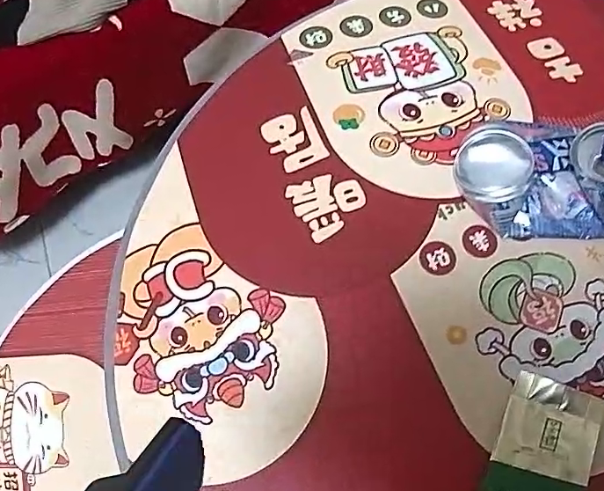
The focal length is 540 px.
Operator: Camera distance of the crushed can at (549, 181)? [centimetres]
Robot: 31.0 cm
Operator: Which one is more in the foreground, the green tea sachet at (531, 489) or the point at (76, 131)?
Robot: the green tea sachet at (531, 489)
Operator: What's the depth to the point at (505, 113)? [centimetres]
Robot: 34.6 cm
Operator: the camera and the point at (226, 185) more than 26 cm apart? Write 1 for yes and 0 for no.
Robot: 1
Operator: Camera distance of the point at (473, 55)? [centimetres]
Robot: 37.0 cm
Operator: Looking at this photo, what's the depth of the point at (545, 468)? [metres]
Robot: 0.243 m
